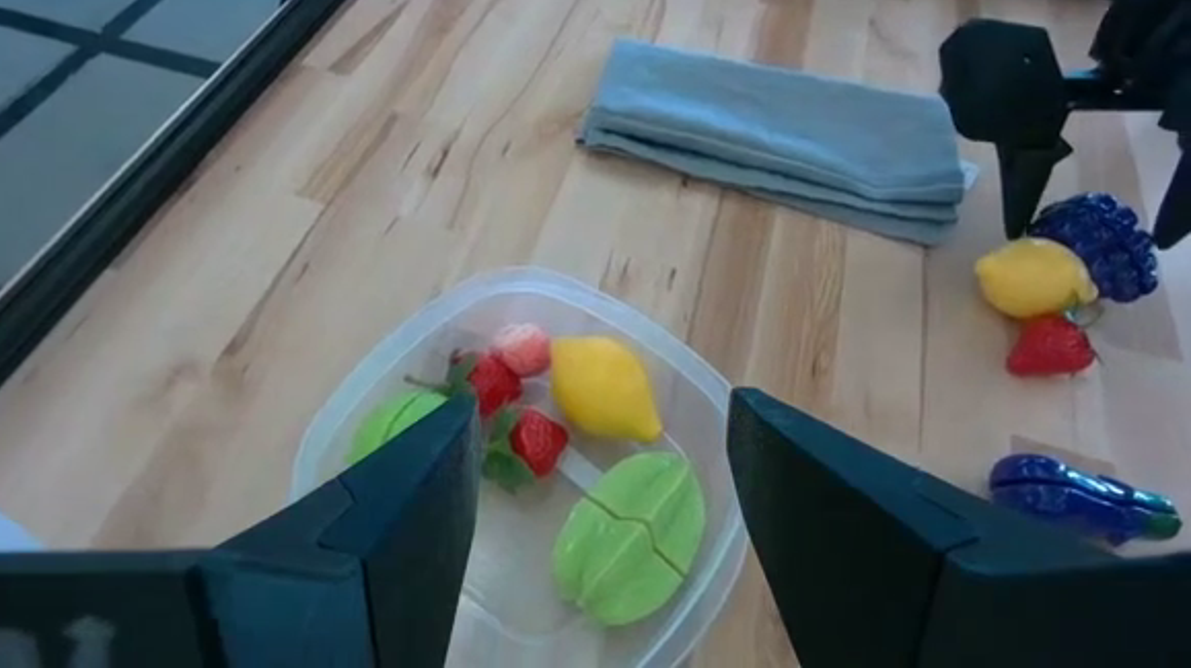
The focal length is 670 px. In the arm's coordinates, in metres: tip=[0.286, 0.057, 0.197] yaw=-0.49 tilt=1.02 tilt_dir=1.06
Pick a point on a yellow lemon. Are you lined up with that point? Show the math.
Yellow lemon: pixel (599, 373)
Where the gripper would land if lowered vertically: (548, 663)
Gap right in the picture ≈ 0.021 m
Gap up in the picture ≈ 0.107 m
Picture right, in the arm's axes = (cos(yaw), sin(yaw)) = (cos(-0.49), sin(-0.49)) = (0.882, -0.471)
Picture up, in the arm's axes = (-sin(yaw), cos(yaw)) = (0.471, 0.882)
Move = gap right × picture right + gap up × picture up = 0.021 × (0.882, -0.471) + 0.107 × (0.471, 0.882) = (0.069, 0.084) m
Goal = tip + move = (0.286, 0.057) + (0.069, 0.084) = (0.355, 0.141) m
Length of the move = √(0.069² + 0.084²) = 0.109 m
Lined up (within 0.02 m)? 0.109 ≥ 0.02, so no
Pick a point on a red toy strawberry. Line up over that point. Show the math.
Red toy strawberry: pixel (529, 440)
Where the gripper would land if lowered vertically: (548, 663)
Gap right in the picture ≈ -0.009 m
Gap up in the picture ≈ 0.080 m
Picture right, in the arm's axes = (cos(yaw), sin(yaw)) = (cos(-0.49), sin(-0.49)) = (0.882, -0.471)
Picture up, in the arm's axes = (-sin(yaw), cos(yaw)) = (0.471, 0.882)
Move = gap right × picture right + gap up × picture up = -0.009 × (0.882, -0.471) + 0.080 × (0.471, 0.882) = (0.030, 0.075) m
Goal = tip + move = (0.286, 0.057) + (0.030, 0.075) = (0.316, 0.132) m
Length of the move = √(0.030² + 0.075²) = 0.081 m
Already lined up (within 0.02 m)? 0.081 ≥ 0.02, so no
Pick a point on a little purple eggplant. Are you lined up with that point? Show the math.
Little purple eggplant: pixel (1089, 502)
Where the gripper would land if lowered vertically: (548, 663)
Gap right in the picture ≈ 0.230 m
Gap up in the picture ≈ 0.056 m
Picture right, in the arm's axes = (cos(yaw), sin(yaw)) = (cos(-0.49), sin(-0.49)) = (0.882, -0.471)
Picture up, in the arm's axes = (-sin(yaw), cos(yaw)) = (0.471, 0.882)
Move = gap right × picture right + gap up × picture up = 0.230 × (0.882, -0.471) + 0.056 × (0.471, 0.882) = (0.229, -0.059) m
Goal = tip + move = (0.286, 0.057) + (0.229, -0.059) = (0.515, -0.002) m
Length of the move = √(0.229² + (-0.059)²) = 0.236 m
Lined up (within 0.02 m)? 0.236 ≥ 0.02, so no
